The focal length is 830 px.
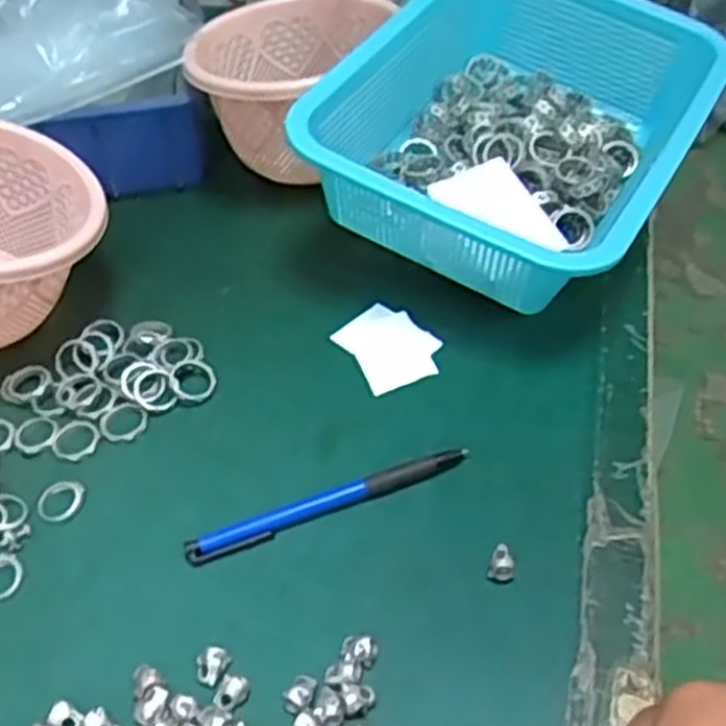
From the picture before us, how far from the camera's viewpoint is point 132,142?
1.814 feet

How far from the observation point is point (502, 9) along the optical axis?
23.01 inches

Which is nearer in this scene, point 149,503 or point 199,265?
point 149,503

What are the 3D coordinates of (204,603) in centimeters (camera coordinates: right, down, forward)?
(-6.9, 10.5, 36.3)

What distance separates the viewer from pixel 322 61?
617mm

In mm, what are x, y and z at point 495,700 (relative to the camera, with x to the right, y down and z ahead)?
(53, 134, 333)

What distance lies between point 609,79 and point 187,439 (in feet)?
1.28

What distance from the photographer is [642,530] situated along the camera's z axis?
0.38m

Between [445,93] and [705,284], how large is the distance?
1.22 meters

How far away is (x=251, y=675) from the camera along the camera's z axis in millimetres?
341

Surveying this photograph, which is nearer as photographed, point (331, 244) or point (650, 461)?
point (650, 461)

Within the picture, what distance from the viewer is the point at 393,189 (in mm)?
416

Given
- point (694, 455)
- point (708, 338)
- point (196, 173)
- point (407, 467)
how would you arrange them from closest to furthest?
point (407, 467) → point (196, 173) → point (694, 455) → point (708, 338)

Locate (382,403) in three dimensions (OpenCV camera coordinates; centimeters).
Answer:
(1.0, 2.1, 44.2)

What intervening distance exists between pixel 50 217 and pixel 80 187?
3.7cm

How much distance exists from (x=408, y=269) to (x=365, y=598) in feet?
0.66

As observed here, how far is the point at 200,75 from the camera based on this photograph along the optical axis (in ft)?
1.68

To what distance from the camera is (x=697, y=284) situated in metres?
1.62

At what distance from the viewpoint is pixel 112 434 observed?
17.18 inches

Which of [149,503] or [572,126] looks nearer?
[149,503]

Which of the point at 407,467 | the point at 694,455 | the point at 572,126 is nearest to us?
the point at 407,467

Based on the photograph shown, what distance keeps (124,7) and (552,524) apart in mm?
446

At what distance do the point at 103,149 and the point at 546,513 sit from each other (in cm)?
37.4
